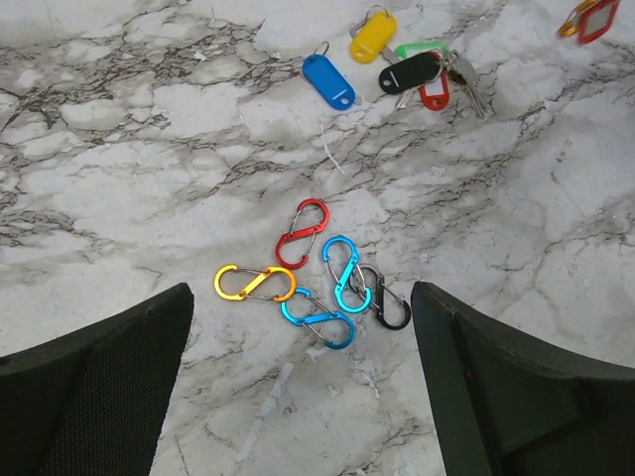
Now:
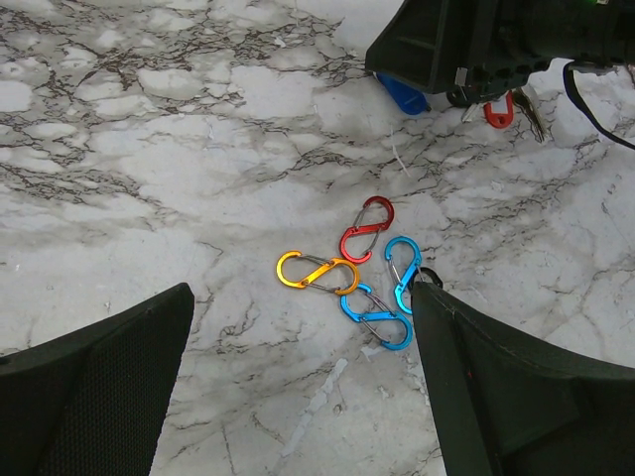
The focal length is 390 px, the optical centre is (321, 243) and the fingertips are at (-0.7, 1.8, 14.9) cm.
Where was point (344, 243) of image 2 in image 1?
[280, 251]
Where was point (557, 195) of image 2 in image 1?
[502, 171]
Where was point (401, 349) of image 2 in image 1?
[345, 347]
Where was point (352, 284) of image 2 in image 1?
[290, 289]
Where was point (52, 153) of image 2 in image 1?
out of view
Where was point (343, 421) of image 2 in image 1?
[294, 423]
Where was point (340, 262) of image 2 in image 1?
[276, 270]
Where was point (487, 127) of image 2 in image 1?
[423, 111]
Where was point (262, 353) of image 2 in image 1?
[208, 367]
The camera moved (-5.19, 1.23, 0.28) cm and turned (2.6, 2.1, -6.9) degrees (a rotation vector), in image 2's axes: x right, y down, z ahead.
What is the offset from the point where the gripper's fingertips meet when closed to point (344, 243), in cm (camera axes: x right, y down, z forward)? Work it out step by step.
Match in image 1: (280, 251)
Lens distortion: small
With the camera's turn undone = (280, 251) rotated by (-2.6, -2.1, 6.9) degrees = (264, 263)
Disparity in x = 264 − 344 = -80 px
Pixels from centre = 264 − 321 = -57 px
Depth = (focal length × move right − pixels from centre × move ahead) ÷ disparity = (390 × (-5.19) − (-57) × 0.28) ÷ (-80) = (-2024.1 − (-15.96)) ÷ (-80) = -2008.14 ÷ (-80) = 25.1 cm
Right of the camera = (x − centre x) × depth ÷ focal length = (344 − 321) × 25.1 ÷ 390 = 1.5 cm
Down from the camera = (y − centre y) × depth ÷ focal length = (243 − 243) × 25.1 ÷ 390 = 0.0 cm
From the fingertips = (right, down, depth) − fingertips = (1.5, 0.0, 25.1) − (-0.7, 1.8, 14.9) = (2.2, -1.8, 10.2) cm
Is that point where the fingertips would close? no
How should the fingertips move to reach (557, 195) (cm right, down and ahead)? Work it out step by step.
Match in image 1: (502, 171)
Lens distortion: small
With the camera's turn undone = (502, 171) rotated by (-2.6, -2.1, 6.9) degrees = (490, 211)
Disparity in x = 490 − 557 = -67 px
Pixels from centre = 490 − 321 = 169 px
Depth = (focal length × move right − pixels from centre × move ahead) ÷ disparity = (390 × (-5.19) − 169 × 0.28) ÷ (-67) = (-2024.1 − 47.32) ÷ (-67) = -2071.42 ÷ (-67) = 30.9 cm
Right of the camera ≈ 18.9 cm
Down from the camera ≈ -3.8 cm
From the fingertips = (right, down, depth) − fingertips = (18.9, -3.8, 30.9) − (-0.7, 1.8, 14.9) = (19.6, -5.6, 16.0) cm
Is that point where the fingertips would close? no
